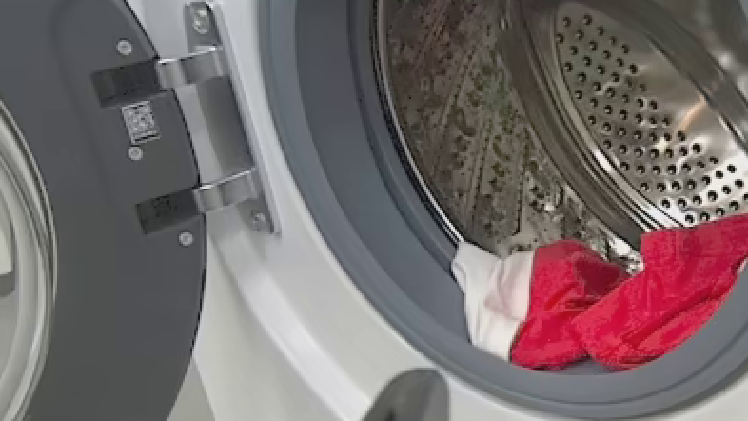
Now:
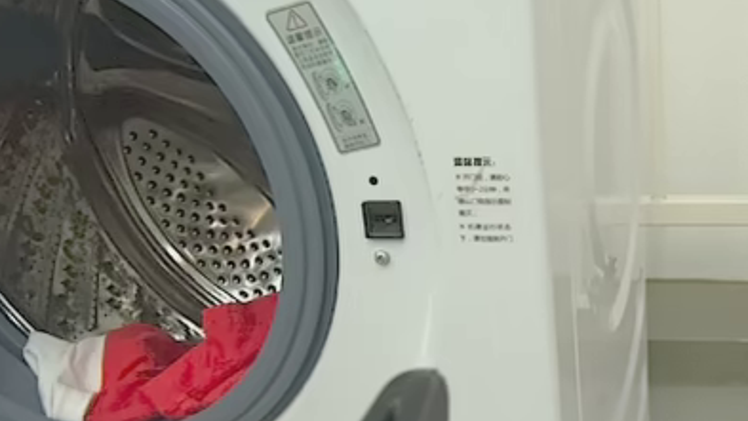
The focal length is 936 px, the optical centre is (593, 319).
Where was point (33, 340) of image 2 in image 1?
[462, 252]
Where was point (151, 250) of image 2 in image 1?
[577, 151]
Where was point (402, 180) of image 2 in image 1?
out of view
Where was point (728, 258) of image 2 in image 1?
out of view
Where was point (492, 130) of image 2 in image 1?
out of view
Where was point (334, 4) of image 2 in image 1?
out of view
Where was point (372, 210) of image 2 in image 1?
out of view
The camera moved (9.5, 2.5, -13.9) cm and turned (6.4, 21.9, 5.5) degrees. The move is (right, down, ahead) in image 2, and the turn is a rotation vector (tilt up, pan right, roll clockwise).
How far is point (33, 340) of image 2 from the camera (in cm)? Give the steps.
Same point in image 1: (462, 252)
Lens distortion: small
With the camera's turn undone = (462, 252) rotated by (-6.4, -21.9, -5.5) degrees = (54, 390)
Shift in y = 390 − 340 = 50 px
Pixels from centre = 390 − 319 = 71 px
Depth = (focal length × move down − pixels from centre × move ahead) / shift = (936 × 2.5 − 71 × (-13.9)) / 50 = (2340 − (-986.9)) / 50 = 3326.9 / 50 = 66.5 cm
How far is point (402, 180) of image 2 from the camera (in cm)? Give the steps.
Same point in image 1: out of view, so can't triangulate
Depth ≈ 51.0 cm
